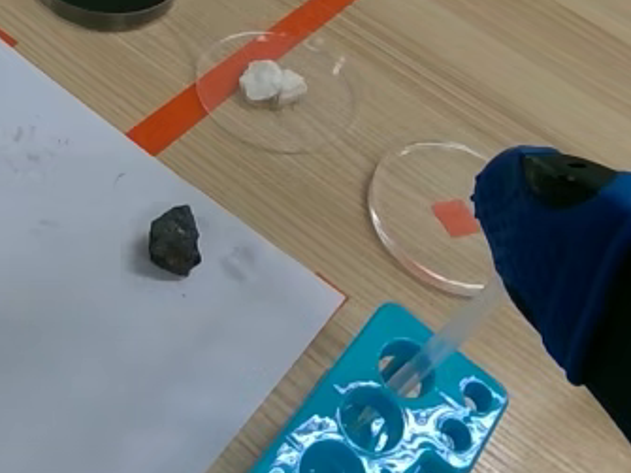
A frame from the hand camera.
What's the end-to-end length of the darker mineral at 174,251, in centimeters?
2.9
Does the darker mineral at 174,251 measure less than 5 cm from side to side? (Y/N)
Y
